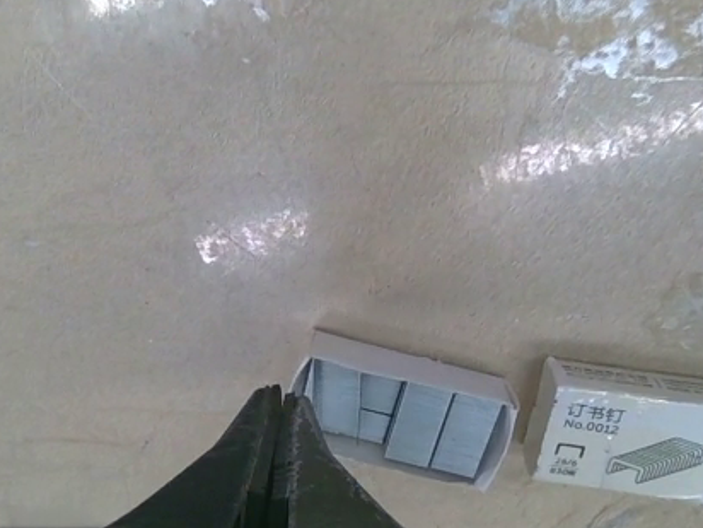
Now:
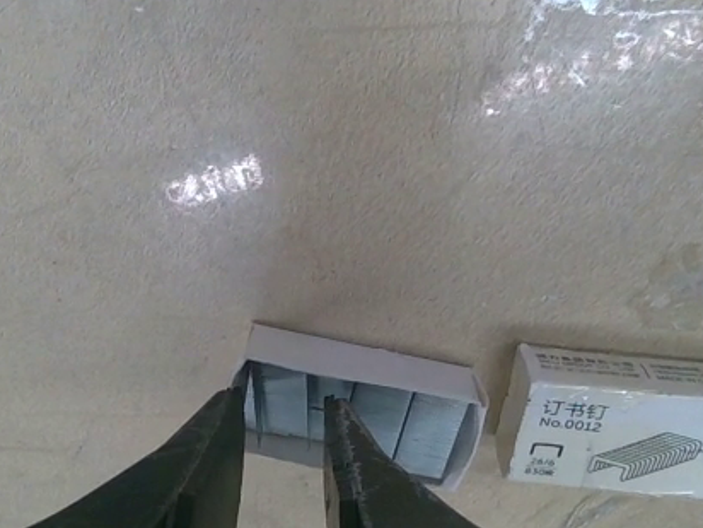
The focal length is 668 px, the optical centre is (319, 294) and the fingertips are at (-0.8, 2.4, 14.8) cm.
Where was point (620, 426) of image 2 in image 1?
[635, 430]
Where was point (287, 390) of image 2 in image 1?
[342, 391]
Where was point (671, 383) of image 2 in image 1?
[680, 393]
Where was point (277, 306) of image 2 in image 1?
[337, 315]
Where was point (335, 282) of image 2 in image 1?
[389, 296]
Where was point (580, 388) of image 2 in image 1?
[600, 393]
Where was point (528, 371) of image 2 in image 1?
[554, 378]
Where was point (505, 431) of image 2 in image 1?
[533, 437]
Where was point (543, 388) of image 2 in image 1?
[568, 392]
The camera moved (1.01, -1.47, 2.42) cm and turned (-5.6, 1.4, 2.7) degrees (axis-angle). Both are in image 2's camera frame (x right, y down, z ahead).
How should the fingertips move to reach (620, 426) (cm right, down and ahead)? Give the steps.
Match in image 1: (635, 430)
Lens distortion: small
Without the rotation = (635, 430) rotated by (5.6, -1.4, -2.7) degrees = (615, 348)
Disparity in y = 348 - 426 = -78 px
Pixels from centre = 348 - 294 = 54 px
Depth = (focal length * move down - pixels from centre * move ahead) / disparity = (668 * (-1.47) - 54 * 2.42) / (-78) = (-981.96 - 130.68) / (-78) = -1112.64 / (-78) = 14.3 cm
Right of the camera = (x - centre x) * depth / focal length = (620 - 319) * 14.3 / 668 = 6.4 cm
Down from the camera = (y - centre y) * depth / focal length = (426 - 294) * 14.3 / 668 = 2.8 cm
From the fingertips = (right, down, depth) - fingertips = (6.4, 2.8, 14.3) - (-0.8, 2.4, 14.8) = (7.2, 0.4, -0.5) cm
Between the fingers? no
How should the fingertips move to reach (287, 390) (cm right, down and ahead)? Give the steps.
Match in image 1: (342, 391)
Lens distortion: small
Without the rotation = (342, 391) rotated by (5.6, -1.4, -2.7) degrees = (328, 324)
Disparity in y = 324 - 390 = -66 px
Pixels from centre = 324 - 294 = 30 px
Depth = (focal length * move down - pixels from centre * move ahead) / disparity = (668 * (-1.47) - 30 * 2.42) / (-66) = (-981.96 - 72.6) / (-66) = -1054.56 / (-66) = 16.0 cm
Right of the camera = (x - centre x) * depth / focal length = (287 - 319) * 16.0 / 668 = -0.8 cm
Down from the camera = (y - centre y) * depth / focal length = (390 - 294) * 16.0 / 668 = 2.3 cm
From the fingertips = (right, down, depth) - fingertips = (-0.8, 2.3, 16.0) - (-0.8, 2.4, 14.8) = (0.0, -0.1, 1.2) cm
Between the fingers? maybe
